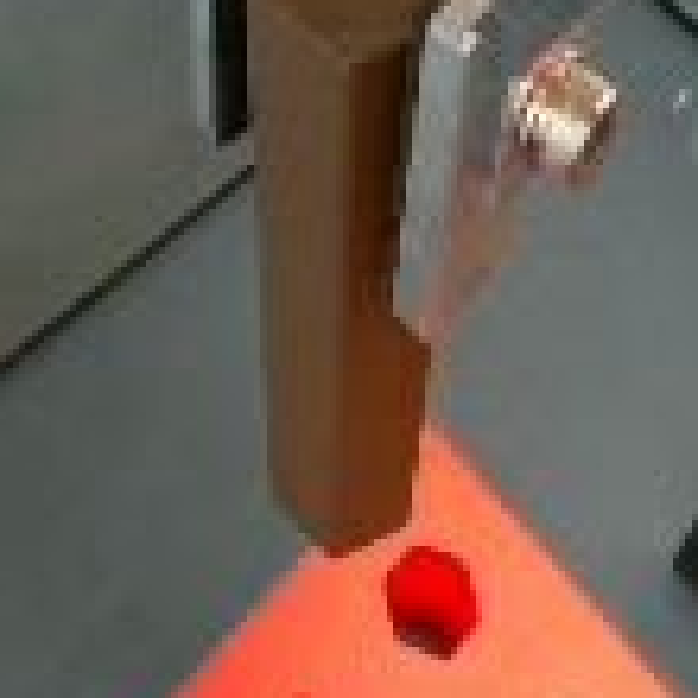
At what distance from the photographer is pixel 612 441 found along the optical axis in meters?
0.467

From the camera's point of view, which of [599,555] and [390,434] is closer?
[390,434]

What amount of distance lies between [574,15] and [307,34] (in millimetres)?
35

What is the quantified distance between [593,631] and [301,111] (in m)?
0.269

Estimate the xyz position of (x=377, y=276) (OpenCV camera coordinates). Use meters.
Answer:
(0.004, -0.008, 0.153)

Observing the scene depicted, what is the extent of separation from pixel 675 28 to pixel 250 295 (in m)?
0.301

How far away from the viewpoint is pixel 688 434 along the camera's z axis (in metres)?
0.474

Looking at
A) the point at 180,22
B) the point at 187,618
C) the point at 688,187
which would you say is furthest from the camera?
the point at 688,187

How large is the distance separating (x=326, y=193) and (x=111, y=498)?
0.308 metres

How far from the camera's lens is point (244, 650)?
34.8cm

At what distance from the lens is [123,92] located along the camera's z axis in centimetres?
46.7

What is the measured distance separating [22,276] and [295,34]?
34.4cm

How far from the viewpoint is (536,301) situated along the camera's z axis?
50.0 cm

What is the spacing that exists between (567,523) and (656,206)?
0.536 ft

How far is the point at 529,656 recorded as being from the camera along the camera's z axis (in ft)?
1.179

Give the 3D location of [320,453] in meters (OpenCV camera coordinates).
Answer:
(-0.005, 0.014, 0.181)

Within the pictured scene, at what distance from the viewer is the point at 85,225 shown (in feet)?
1.510

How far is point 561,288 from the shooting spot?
0.506 meters

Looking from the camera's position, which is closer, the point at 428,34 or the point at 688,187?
the point at 428,34

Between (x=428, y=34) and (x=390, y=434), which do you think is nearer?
(x=428, y=34)

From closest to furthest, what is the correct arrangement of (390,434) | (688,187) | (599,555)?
1. (390,434)
2. (599,555)
3. (688,187)

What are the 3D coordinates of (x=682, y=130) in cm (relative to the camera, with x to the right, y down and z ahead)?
(18.5, -9.1, 56.9)

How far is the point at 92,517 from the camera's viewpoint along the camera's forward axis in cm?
42.0
